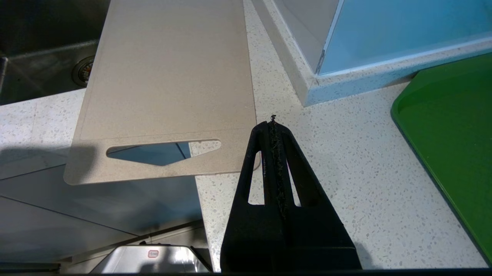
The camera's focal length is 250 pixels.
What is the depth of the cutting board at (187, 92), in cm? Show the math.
Real span ~ 26.2 cm
Opposite edges: (85, 92), (253, 92)
Span in pixels = 253 - 85 = 168 px
Distance from the camera = focal length * real span / span in pixels = 250 * 26.2 / 168 = 39.0 cm
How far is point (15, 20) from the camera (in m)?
0.635
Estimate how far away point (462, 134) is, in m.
0.334
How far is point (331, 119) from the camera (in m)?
0.355
